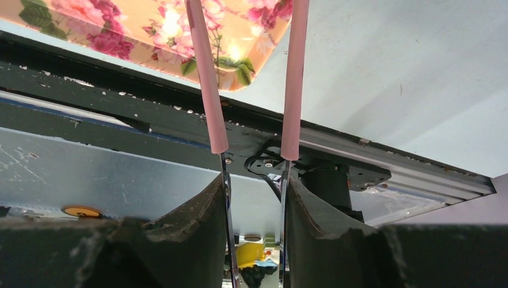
To center the gripper on the floral tray at pixel <136, 30>, go left or right?
1: left
2: right
1
How much more must the gripper move forward for its fingers to be level with the floral tray at pixel <136, 30>?
1: 2.0 inches
2: 2.8 inches
3: 1.4 inches
4: 4.1 inches
4
